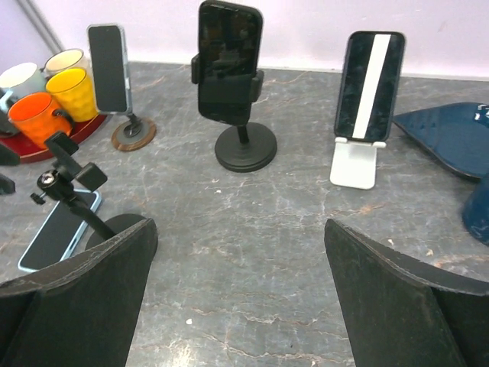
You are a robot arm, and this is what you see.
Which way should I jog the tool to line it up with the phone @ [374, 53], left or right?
right
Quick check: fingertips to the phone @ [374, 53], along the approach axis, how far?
approx. 12.4 inches
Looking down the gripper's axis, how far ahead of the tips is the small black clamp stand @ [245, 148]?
approx. 12.0 inches
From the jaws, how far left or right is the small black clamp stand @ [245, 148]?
right by 0.3 inches
